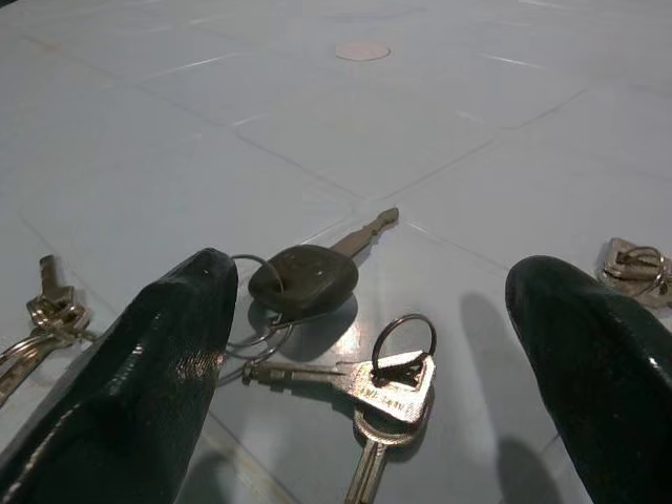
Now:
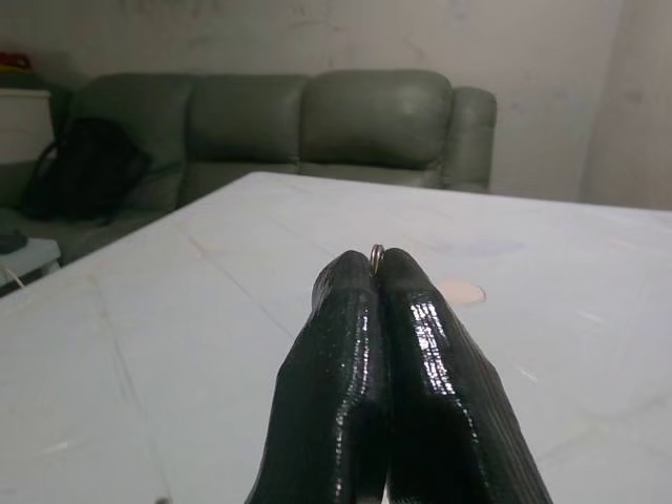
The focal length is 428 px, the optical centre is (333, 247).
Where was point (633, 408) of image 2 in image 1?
[596, 152]
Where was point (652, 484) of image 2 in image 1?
[628, 215]
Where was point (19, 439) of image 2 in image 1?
out of view
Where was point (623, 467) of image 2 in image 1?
[598, 206]
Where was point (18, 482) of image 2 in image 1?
out of view
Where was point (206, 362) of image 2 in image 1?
[67, 182]
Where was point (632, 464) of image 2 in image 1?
[606, 201]
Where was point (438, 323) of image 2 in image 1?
on the gripper
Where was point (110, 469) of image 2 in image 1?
out of view
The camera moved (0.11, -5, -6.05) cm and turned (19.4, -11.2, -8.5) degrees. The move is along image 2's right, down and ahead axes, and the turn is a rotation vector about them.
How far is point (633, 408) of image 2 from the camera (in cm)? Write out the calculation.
In image 1: (596, 152)
Lens distortion: small
Corrected for the turn = (596, 152) rotated by (-19.4, 11.2, 8.5) degrees = (730, 348)
Shift in x = 730 - 633 = 97 px
Pixels from centre = 730 - 333 = 397 px
Depth = (focal length · move right - pixels from centre · move ahead) / shift = (428 · 0.11 - 397 · (-6.05)) / 97 = (47.08 - (-2401.85)) / 97 = 2448.93 / 97 = 25.2 cm
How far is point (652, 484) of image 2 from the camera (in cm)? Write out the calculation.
In image 1: (628, 215)
Lens distortion: small
Corrected for the turn = (628, 215) rotated by (-19.4, 11.2, 8.5) degrees = (786, 434)
Shift in x = 786 - 652 = 134 px
Pixels from centre = 786 - 333 = 453 px
Depth = (focal length · move right - pixels from centre · move ahead) / shift = (428 · 0.11 - 453 · (-6.05)) / 134 = (47.08 - (-2740.65)) / 134 = 2787.73 / 134 = 20.8 cm
